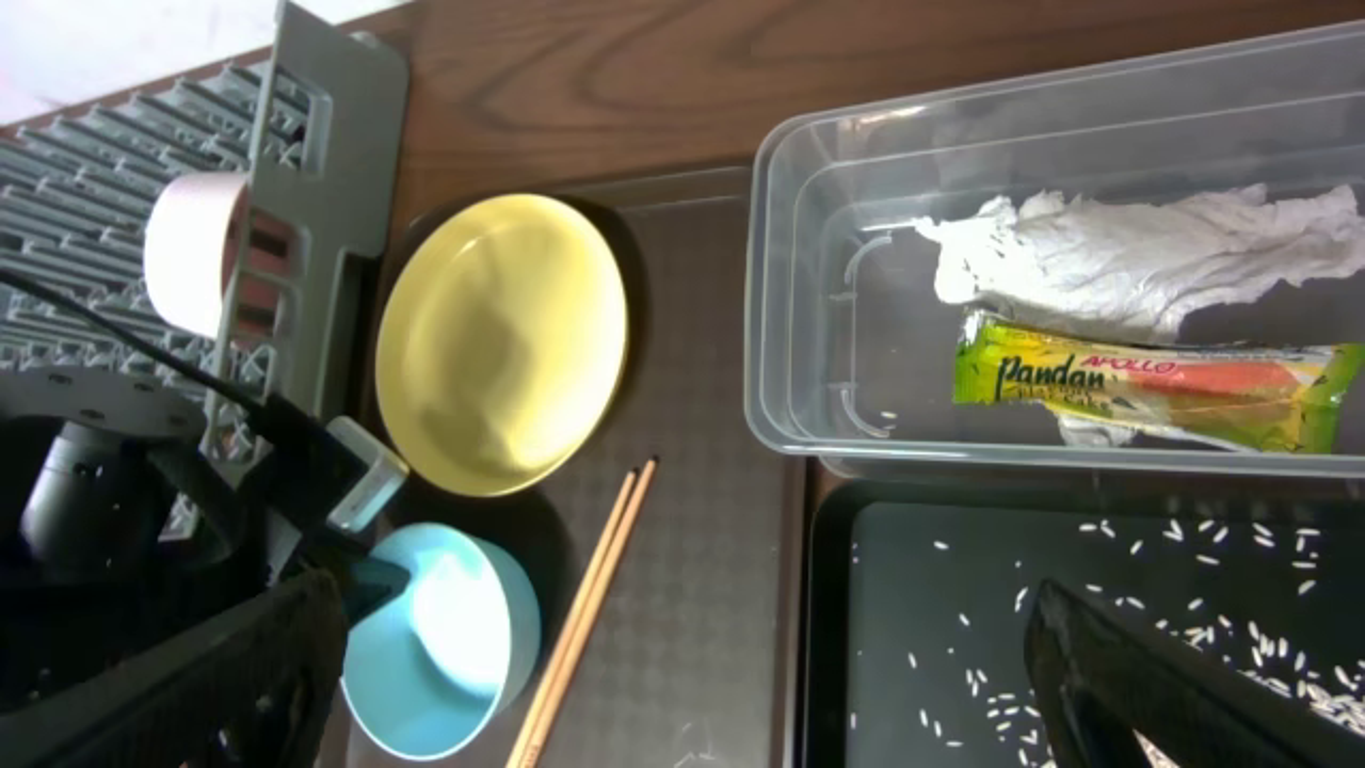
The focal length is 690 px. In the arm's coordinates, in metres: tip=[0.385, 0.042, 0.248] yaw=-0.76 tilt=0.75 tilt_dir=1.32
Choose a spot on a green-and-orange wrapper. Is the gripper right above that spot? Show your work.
Green-and-orange wrapper: pixel (1244, 397)
Going straight down, the gripper lands at: (902, 562)
Offset right in the picture ≈ 0.133 m
Offset up in the picture ≈ 0.065 m
Picture right, in the arm's axes = (cos(yaw), sin(yaw)) = (cos(-0.76), sin(-0.76)) = (0.725, -0.689)
Picture up, in the arm's axes = (-sin(yaw), cos(yaw)) = (0.689, 0.725)
Move = offset right * picture right + offset up * picture up = 0.133 * (0.725, -0.689) + 0.065 * (0.689, 0.725) = (0.141, -0.045) m
Goal = tip + move = (0.385, 0.042) + (0.141, -0.045) = (0.526, -0.003) m
Length of the move = sqrt(0.141^2 + (-0.045)^2) = 0.148 m
Lined up (within 0.02 m)? 0.148 >= 0.02, so no
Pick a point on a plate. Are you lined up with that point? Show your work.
Plate: pixel (500, 355)
Going straight down, the gripper lands at: (902, 562)
Offset right in the picture ≈ -0.235 m
Offset up in the picture ≈ 0.120 m
Picture right, in the arm's axes = (cos(yaw), sin(yaw)) = (cos(-0.76), sin(-0.76)) = (0.725, -0.689)
Picture up, in the arm's axes = (-sin(yaw), cos(yaw)) = (0.689, 0.725)
Move = offset right * picture right + offset up * picture up = -0.235 * (0.725, -0.689) + 0.120 * (0.689, 0.725) = (-0.088, 0.249) m
Goal = tip + move = (0.385, 0.042) + (-0.088, 0.249) = (0.297, 0.291) m
Length of the move = sqrt((-0.088)^2 + 0.249^2) = 0.264 m
Lined up (within 0.02 m)? 0.264 >= 0.02, so no
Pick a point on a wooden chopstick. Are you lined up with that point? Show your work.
Wooden chopstick: pixel (608, 551)
Going straight down, the gripper lands at: (902, 562)
Offset right in the picture ≈ -0.153 m
Offset up in the picture ≈ 0.002 m
Picture right, in the arm's axes = (cos(yaw), sin(yaw)) = (cos(-0.76), sin(-0.76)) = (0.725, -0.689)
Picture up, in the arm's axes = (-sin(yaw), cos(yaw)) = (0.689, 0.725)
Move = offset right * picture right + offset up * picture up = -0.153 * (0.725, -0.689) + 0.002 * (0.689, 0.725) = (-0.110, 0.107) m
Goal = tip + move = (0.385, 0.042) + (-0.110, 0.107) = (0.275, 0.149) m
Length of the move = sqrt((-0.110)^2 + 0.107^2) = 0.153 m
Lined up (within 0.02 m)? 0.153 >= 0.02, so no
